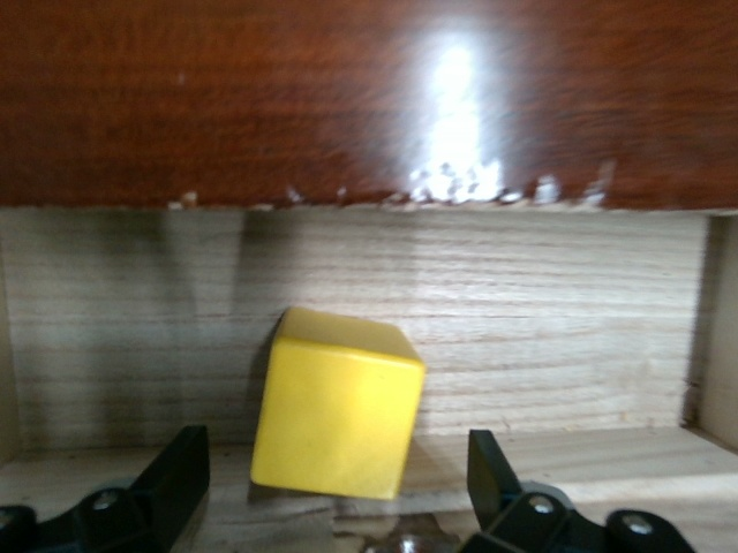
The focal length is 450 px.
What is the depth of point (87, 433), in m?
0.181
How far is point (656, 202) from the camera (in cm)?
10.6
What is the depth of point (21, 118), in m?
0.088
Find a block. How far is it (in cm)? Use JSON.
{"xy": [344, 377], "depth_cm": 14.1}
